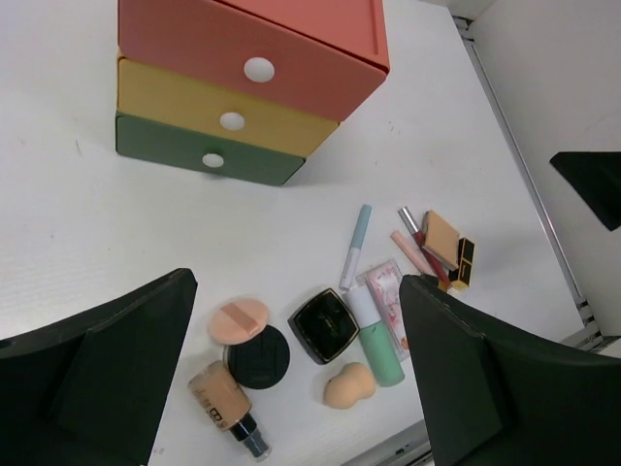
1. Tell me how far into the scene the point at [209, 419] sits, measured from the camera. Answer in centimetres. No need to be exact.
35 centimetres, roughly.
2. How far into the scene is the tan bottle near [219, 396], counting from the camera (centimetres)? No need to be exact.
33 centimetres or so.
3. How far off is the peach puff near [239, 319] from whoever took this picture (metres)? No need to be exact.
Roughly 0.36 metres.
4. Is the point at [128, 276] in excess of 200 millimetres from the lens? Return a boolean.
true
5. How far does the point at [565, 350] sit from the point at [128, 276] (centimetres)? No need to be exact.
About 36 centimetres, straight-line.
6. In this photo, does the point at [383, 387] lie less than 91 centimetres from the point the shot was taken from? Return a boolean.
true
